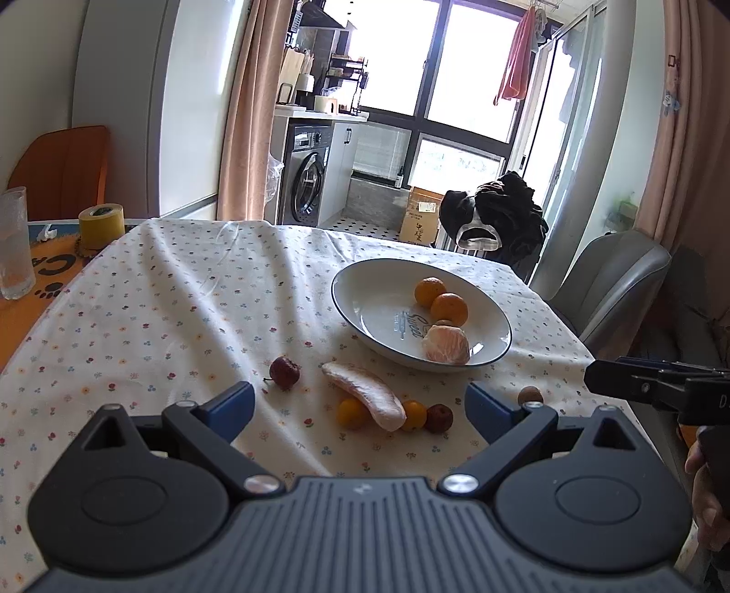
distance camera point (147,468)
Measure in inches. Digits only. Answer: 2.2
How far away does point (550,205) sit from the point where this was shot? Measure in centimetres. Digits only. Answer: 144.2
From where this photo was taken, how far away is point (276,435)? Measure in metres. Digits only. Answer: 0.227
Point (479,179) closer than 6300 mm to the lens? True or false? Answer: true
